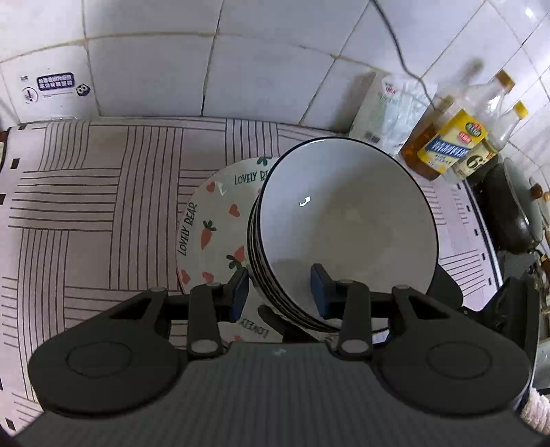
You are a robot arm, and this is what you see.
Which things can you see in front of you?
Bowl, plate, bottles, striped tabletop, dark cable
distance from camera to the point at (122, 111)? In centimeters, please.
27.2 cm
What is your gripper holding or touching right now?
It is holding a white bowl with a dark rim.
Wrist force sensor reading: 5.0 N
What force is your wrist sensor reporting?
5.0 N
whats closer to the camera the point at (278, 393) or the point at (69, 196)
the point at (278, 393)
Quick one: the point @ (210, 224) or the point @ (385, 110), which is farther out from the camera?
the point @ (385, 110)
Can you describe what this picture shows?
A black gripper holds a tilted white bowl with a dark rim above a white plate with red markings on a striped surface, with bottles off to the side.
